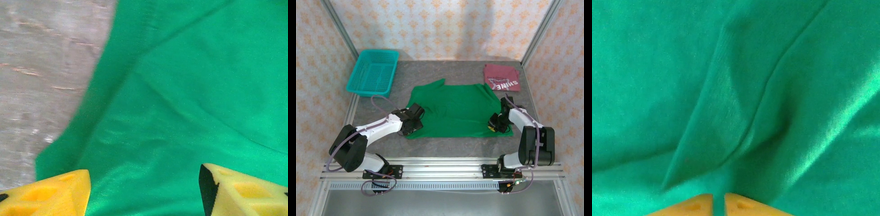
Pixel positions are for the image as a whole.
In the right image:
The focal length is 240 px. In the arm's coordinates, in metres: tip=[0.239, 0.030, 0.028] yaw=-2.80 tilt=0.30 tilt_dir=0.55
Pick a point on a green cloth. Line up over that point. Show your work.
Green cloth: pixel (709, 123)
Going straight down, the gripper lands at: (725, 186)
Offset right in the image ≈ -0.007 m
Offset up in the image ≈ 0.029 m
Image right, in the arm's axes = (cos(yaw), sin(yaw)) = (cos(-2.80), sin(-2.80)) = (-0.942, -0.335)
Image up, in the arm's axes = (-sin(yaw), cos(yaw)) = (0.335, -0.942)
Move = offset right × image right + offset up × image up = -0.007 × (-0.942, -0.335) + 0.029 × (0.335, -0.942) = (0.016, -0.025) m
Goal = tip + move = (0.239, 0.030) + (0.016, -0.025) = (0.255, 0.005) m
Length of the move = √(0.016² + (-0.025)²) = 0.030 m
Lined up before the move (within 0.02 m)? 0.030 ≥ 0.02, so no
